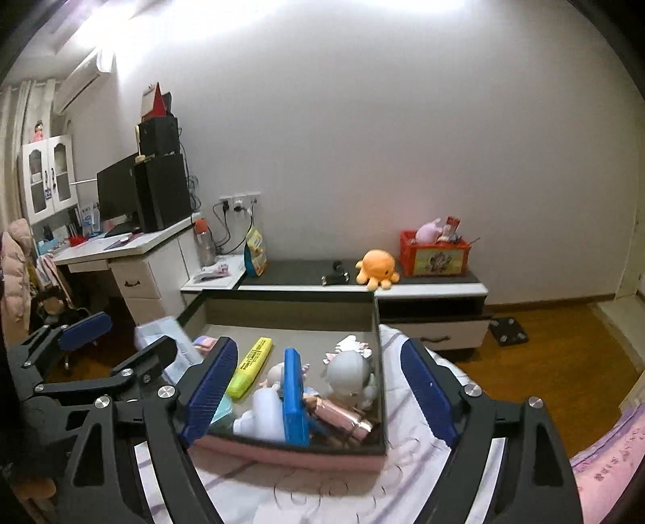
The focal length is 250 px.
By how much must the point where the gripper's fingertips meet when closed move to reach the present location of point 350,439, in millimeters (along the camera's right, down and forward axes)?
(27, 99, 43)

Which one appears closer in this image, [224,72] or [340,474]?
[340,474]

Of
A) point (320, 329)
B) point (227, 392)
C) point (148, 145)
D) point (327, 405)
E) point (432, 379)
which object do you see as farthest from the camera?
point (148, 145)

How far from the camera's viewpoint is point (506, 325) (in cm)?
122.5

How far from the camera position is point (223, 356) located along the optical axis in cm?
9.9

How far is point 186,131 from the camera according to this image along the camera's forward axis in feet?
3.565

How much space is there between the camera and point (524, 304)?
52.02 inches

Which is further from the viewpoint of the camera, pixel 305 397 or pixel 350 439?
pixel 305 397

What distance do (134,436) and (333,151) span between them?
1.241m

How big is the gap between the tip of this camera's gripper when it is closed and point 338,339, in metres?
0.225

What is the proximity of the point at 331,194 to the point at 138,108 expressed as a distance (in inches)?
56.02

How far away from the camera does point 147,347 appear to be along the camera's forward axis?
4.47 inches

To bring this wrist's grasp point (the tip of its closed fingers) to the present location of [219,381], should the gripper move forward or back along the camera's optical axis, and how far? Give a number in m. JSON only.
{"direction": "back", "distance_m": 0.039}

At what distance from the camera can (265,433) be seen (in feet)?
0.580

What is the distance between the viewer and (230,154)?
3.746 feet

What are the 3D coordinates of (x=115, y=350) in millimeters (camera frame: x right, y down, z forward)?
(-1408, 521, 1254)

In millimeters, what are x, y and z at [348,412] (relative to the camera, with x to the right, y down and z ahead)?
(27, 121, 195)

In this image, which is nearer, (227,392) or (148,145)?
(227,392)

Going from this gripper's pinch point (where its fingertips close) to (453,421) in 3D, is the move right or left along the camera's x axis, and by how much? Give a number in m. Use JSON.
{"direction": "right", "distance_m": 0.044}

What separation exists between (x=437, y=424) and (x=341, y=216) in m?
1.230

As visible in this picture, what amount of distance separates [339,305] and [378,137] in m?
1.021

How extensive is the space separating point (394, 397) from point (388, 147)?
1141mm

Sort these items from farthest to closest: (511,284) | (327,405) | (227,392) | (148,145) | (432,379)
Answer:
(511,284) → (148,145) → (227,392) → (327,405) → (432,379)

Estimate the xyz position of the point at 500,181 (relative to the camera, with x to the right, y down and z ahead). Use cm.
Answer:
(101.5, -52.4, 103.2)

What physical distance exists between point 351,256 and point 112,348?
5.798 feet

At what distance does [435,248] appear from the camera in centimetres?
104.5

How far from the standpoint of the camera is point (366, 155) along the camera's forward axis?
3.578 ft
